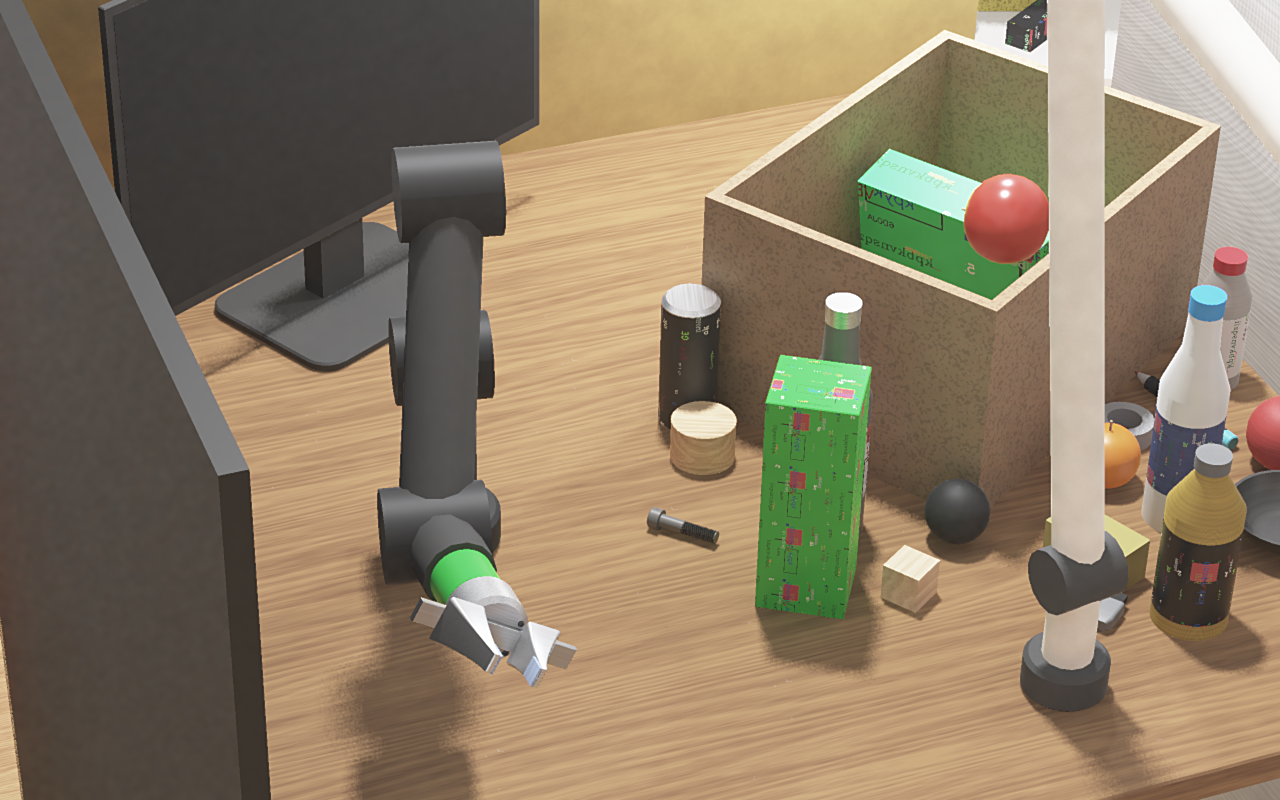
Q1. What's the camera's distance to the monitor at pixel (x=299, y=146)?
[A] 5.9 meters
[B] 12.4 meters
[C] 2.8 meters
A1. [C]

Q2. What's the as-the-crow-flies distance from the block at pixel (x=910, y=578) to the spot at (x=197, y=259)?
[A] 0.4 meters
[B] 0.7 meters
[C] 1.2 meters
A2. [B]

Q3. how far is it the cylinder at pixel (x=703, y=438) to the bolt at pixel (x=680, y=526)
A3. 0.1 meters.

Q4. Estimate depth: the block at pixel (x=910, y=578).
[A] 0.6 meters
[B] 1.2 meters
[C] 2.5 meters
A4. [C]

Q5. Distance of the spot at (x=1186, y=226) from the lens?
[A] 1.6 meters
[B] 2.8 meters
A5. [B]

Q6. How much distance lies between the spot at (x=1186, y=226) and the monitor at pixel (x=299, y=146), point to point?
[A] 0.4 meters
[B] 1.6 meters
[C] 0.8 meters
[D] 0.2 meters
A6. [C]

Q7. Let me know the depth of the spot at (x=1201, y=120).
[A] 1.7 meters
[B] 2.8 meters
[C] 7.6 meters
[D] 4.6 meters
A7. [B]

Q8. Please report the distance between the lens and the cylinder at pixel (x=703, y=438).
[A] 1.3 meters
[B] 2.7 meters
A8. [B]

